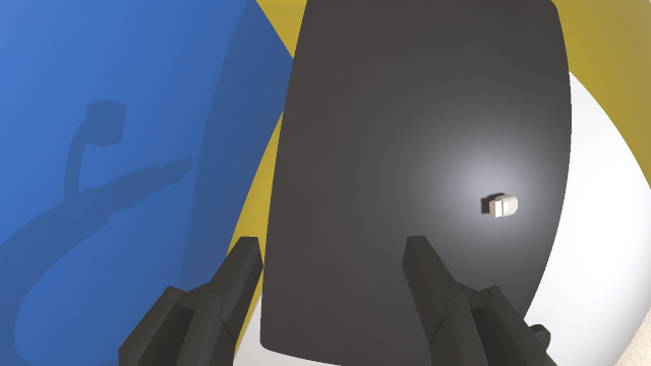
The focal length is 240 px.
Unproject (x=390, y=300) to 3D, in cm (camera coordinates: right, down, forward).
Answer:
(6.8, 12.4, 22.8)

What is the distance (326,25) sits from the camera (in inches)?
8.28

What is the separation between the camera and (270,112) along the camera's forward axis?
0.84 m

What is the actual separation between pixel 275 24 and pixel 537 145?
1.11 m

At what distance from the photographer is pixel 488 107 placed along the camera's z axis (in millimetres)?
199

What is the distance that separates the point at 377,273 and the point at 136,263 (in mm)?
545

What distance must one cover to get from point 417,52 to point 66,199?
0.50 meters

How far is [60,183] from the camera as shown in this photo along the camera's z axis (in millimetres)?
190

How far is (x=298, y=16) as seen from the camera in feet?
3.00

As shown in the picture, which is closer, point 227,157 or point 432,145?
point 432,145

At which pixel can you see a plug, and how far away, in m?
(504,205), 0.190 m

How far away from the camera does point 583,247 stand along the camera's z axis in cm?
19.1

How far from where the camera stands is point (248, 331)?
0.828 ft

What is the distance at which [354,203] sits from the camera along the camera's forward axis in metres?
0.22

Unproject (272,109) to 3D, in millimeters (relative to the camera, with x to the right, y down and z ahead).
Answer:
(-198, -273, 848)

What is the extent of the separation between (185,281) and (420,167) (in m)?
0.85

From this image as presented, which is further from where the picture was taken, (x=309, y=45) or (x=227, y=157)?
(x=227, y=157)

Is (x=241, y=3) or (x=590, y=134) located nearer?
(x=590, y=134)
